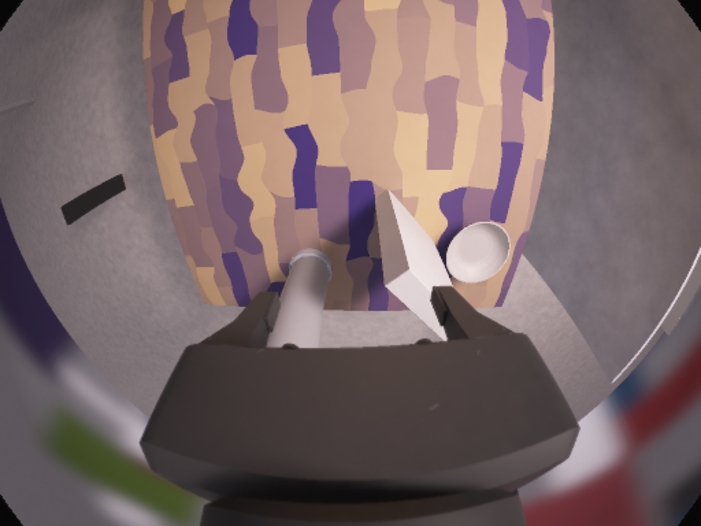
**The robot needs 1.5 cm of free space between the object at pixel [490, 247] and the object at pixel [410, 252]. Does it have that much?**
yes

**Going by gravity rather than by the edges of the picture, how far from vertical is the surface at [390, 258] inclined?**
about 0 deg

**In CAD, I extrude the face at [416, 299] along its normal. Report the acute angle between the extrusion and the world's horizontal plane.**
about 90 deg

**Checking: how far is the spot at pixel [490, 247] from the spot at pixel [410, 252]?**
about 31.3 cm

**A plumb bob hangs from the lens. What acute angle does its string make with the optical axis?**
about 34 deg

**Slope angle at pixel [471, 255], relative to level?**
about 1 deg

